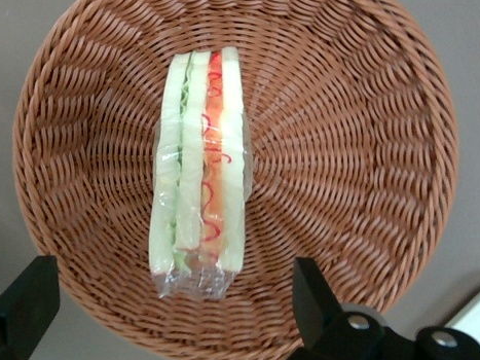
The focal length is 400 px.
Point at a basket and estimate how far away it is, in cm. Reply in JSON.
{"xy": [361, 141], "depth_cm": 29.5}
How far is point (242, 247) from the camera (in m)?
0.20
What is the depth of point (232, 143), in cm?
22.6
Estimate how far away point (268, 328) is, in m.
0.29
